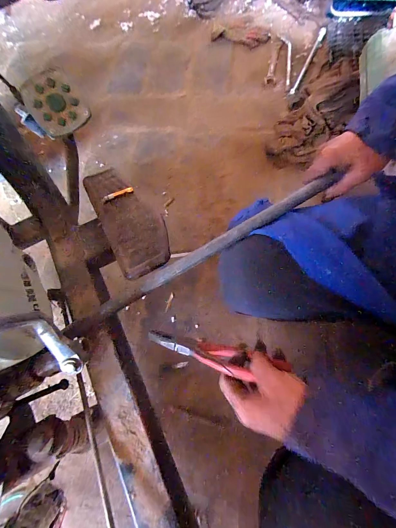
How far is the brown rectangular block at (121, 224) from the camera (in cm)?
40.7
